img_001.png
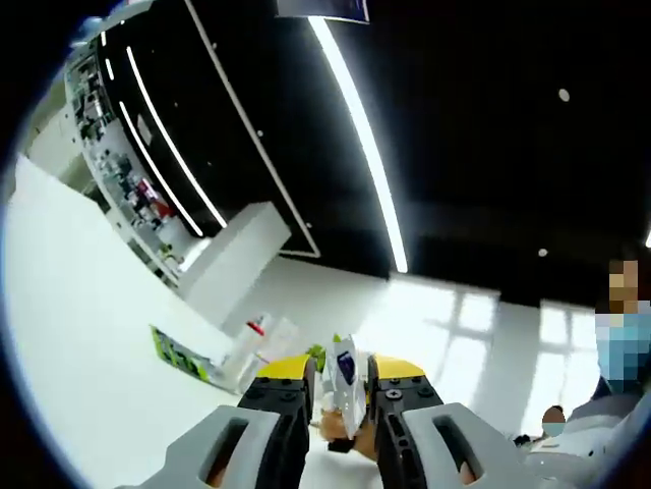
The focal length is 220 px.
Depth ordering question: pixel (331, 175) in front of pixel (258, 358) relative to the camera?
No.
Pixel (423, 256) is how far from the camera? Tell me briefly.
Around 2.8 metres.
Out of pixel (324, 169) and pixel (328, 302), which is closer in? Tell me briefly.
Pixel (324, 169) sits closer.
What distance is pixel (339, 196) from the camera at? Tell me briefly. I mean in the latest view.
Around 2.8 metres.
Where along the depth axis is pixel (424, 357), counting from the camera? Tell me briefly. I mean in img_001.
Approximately 2.2 metres.
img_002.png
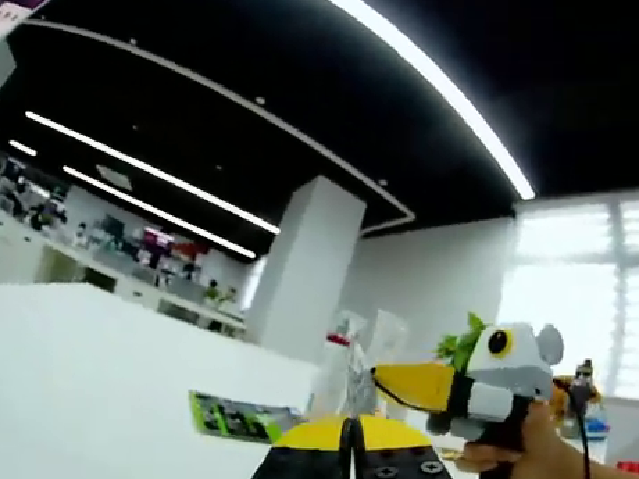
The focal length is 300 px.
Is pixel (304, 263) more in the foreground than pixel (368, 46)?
No.
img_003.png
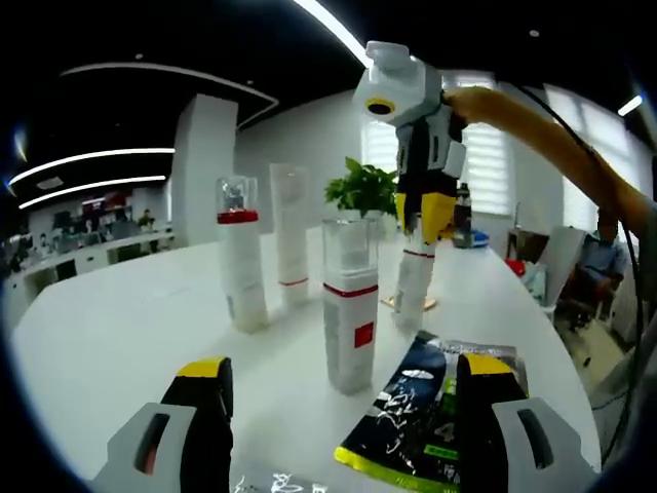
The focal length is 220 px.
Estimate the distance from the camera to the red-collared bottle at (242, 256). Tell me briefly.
0.2 metres or so.
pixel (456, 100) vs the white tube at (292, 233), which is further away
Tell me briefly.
It would be the white tube at (292, 233).
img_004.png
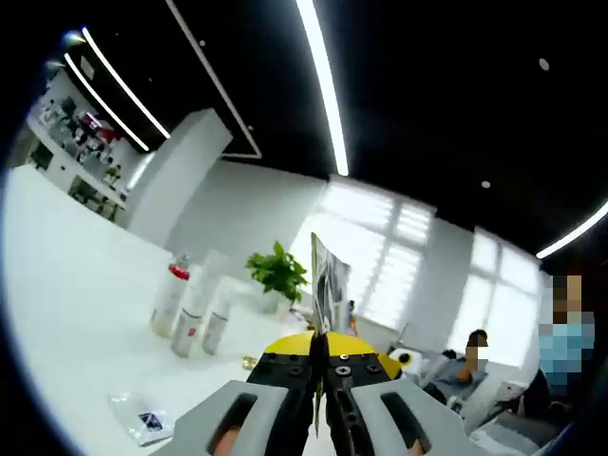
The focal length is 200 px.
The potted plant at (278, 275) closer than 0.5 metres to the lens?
No.
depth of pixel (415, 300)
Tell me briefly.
2.2 metres, roughly.
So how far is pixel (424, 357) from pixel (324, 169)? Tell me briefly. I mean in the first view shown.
The distance is about 2.6 metres.
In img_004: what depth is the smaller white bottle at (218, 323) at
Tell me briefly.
The depth is 0.3 metres.
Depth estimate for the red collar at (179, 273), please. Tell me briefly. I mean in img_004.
Depth: 0.3 metres.
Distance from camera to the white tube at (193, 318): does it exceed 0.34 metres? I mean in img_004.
No.
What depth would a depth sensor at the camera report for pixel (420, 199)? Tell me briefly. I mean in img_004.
Close to 2.7 metres.
